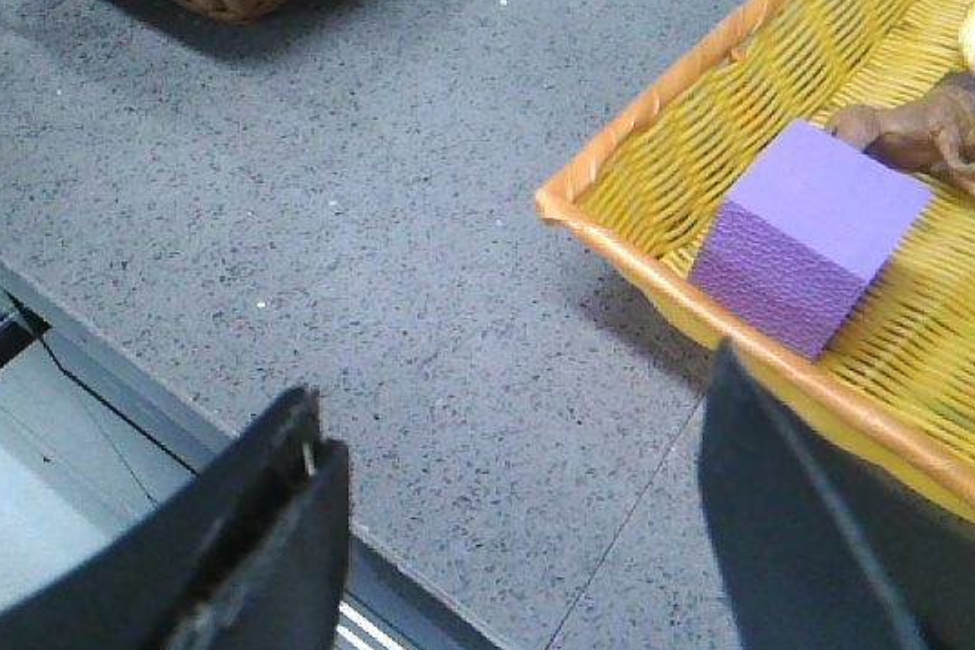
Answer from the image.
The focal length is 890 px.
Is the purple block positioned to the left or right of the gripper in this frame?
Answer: right
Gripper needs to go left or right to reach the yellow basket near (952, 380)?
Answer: right
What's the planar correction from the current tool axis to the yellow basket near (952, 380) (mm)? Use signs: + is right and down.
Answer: 176, 123
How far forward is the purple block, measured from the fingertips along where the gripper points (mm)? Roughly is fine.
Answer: 211
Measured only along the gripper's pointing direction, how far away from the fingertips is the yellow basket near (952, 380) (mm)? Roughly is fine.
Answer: 217
